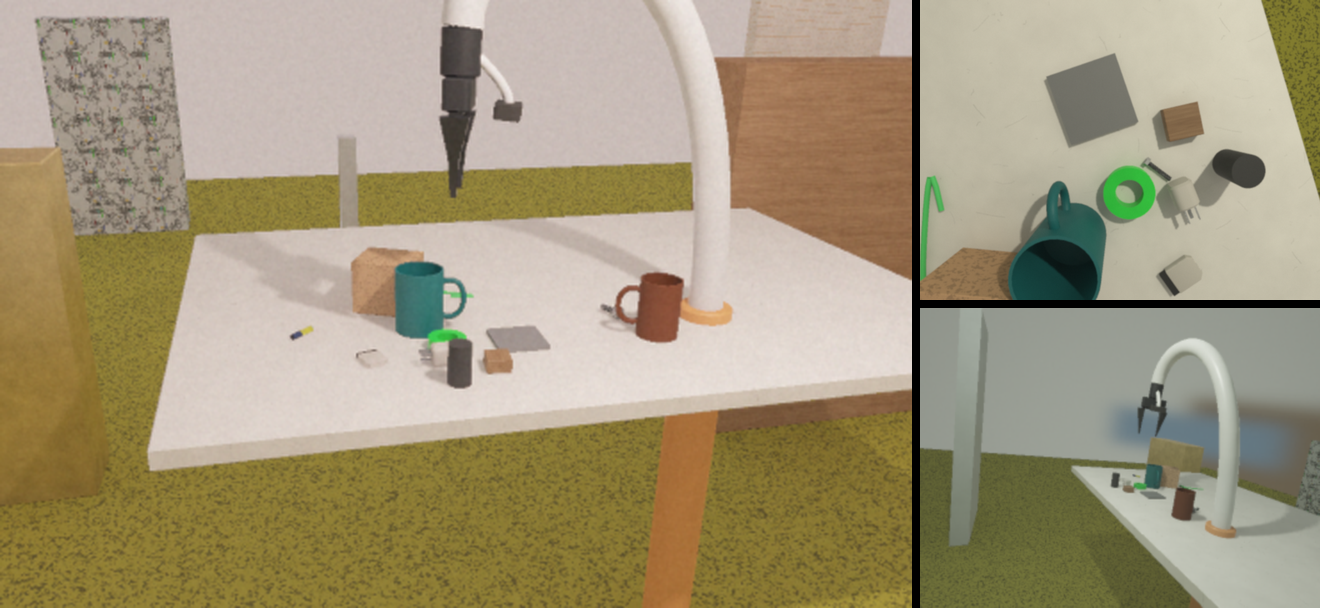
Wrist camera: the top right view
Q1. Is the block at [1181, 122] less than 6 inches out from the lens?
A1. No.

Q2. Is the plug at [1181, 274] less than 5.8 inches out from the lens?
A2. No.

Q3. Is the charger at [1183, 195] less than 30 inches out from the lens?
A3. Yes.

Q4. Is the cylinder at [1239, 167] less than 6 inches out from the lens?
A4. No.

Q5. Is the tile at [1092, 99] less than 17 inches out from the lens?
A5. Yes.

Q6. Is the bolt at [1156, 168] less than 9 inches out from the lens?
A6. No.

